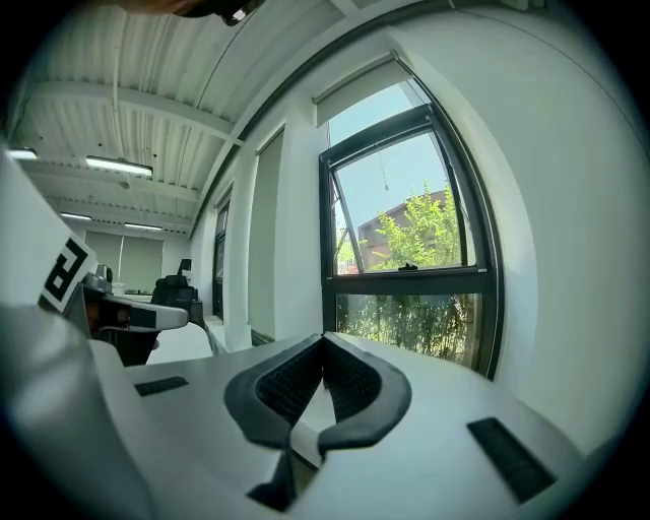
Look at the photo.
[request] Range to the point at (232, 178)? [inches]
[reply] Around 73.7 inches.
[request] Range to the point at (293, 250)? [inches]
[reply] Around 26.8 inches.
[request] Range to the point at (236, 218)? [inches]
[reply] Around 51.4 inches.
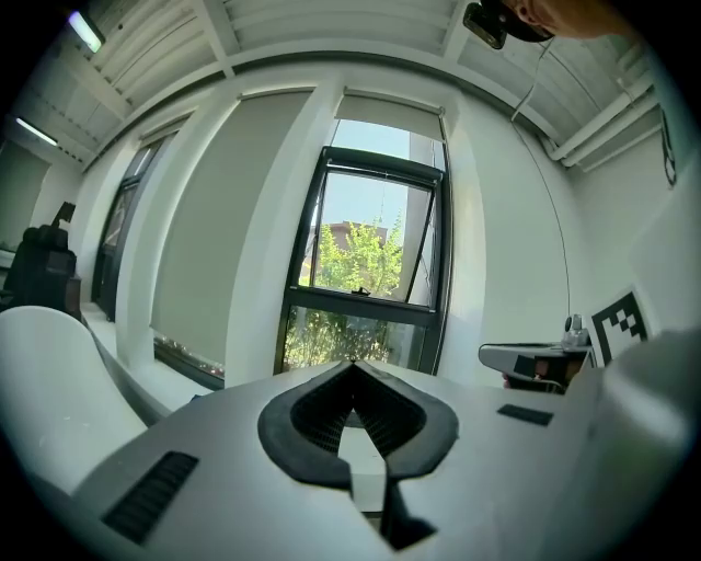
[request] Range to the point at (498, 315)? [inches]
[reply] Around 18.7 inches.
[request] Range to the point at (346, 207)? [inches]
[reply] Around 38.1 inches.
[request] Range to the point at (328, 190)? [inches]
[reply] Around 37.7 inches.
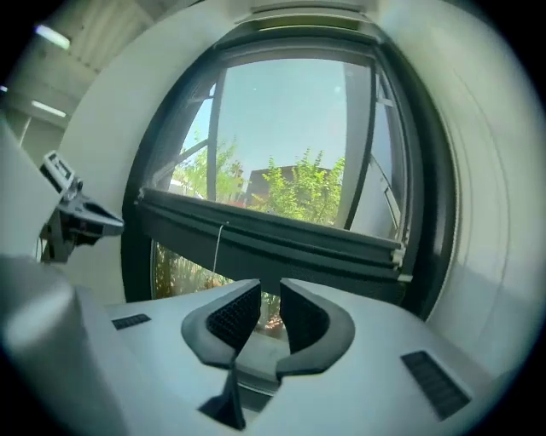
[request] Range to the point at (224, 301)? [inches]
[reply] Around 2.6 inches.
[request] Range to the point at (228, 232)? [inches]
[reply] Around 8.5 inches.
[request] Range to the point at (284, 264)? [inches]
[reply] Around 7.8 inches.
